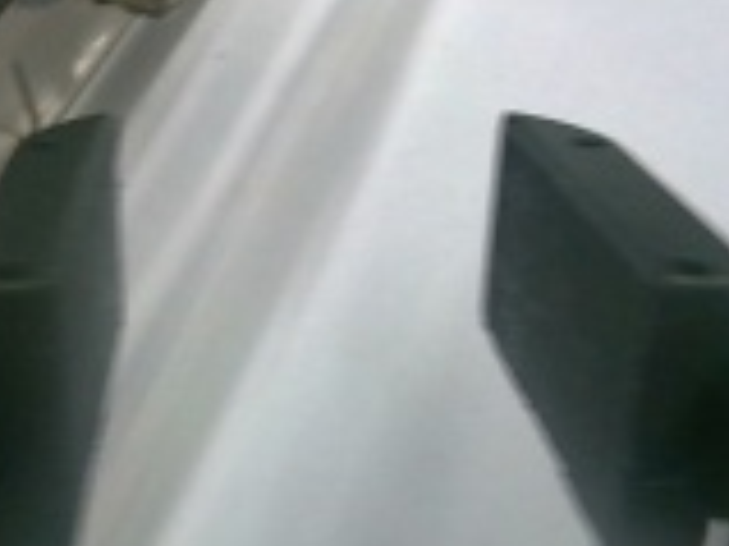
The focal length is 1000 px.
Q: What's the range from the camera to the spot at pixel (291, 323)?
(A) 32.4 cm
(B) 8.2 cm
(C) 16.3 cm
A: C
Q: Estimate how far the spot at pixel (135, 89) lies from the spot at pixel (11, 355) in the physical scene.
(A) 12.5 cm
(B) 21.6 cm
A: A
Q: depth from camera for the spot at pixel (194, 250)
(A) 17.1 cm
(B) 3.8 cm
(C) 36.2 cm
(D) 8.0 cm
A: A
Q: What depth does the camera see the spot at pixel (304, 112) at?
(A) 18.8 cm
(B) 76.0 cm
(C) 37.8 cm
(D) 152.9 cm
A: A
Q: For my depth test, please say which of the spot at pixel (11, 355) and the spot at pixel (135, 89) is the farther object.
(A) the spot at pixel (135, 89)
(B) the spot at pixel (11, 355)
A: A
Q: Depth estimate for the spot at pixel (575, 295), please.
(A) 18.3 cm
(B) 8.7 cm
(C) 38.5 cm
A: B
